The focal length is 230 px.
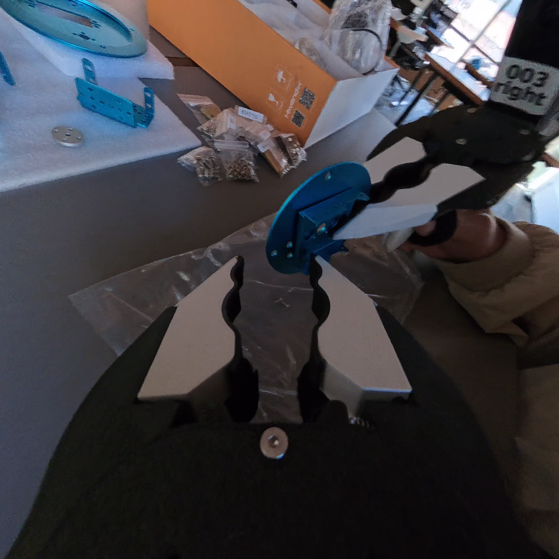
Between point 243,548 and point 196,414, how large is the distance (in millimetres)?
33

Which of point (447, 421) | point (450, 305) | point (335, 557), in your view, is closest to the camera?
point (335, 557)

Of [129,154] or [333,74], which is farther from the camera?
[333,74]

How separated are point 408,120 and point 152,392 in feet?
13.20

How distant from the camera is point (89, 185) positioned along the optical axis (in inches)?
7.22

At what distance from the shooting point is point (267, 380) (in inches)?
6.57

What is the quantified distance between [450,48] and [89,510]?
18.054ft

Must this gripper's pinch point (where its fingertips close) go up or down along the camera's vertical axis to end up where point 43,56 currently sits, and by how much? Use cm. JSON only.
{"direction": "up", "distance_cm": 19.5}

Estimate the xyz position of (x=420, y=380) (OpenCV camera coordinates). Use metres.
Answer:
(0.040, 0.029, 0.066)

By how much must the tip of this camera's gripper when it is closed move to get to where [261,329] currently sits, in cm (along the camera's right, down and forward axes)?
(-1.4, 5.3, 3.0)

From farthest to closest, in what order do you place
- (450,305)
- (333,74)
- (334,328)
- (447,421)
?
(333,74) > (450,305) > (334,328) > (447,421)

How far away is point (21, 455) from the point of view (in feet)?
0.35

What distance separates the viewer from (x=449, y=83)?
5.669 feet

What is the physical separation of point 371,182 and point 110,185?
202 mm

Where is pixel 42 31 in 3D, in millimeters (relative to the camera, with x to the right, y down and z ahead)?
(-208, -216, 205)

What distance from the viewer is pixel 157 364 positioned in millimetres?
70

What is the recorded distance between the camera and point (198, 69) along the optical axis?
0.33 m

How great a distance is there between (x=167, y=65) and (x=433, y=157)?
12.34 inches

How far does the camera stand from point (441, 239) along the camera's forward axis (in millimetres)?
180

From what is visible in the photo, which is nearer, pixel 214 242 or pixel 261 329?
pixel 261 329

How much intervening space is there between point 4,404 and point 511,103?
0.35 m

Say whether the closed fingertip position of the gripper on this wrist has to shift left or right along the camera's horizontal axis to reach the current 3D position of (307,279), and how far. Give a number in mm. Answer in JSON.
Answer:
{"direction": "right", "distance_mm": 26}

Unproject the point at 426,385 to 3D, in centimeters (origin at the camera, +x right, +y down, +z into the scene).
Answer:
(4.1, 2.9, 6.5)

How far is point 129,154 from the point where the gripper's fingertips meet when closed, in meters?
0.17

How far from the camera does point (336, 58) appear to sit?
0.38 meters

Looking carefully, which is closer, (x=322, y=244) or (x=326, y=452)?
(x=326, y=452)

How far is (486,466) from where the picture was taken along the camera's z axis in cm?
5.0
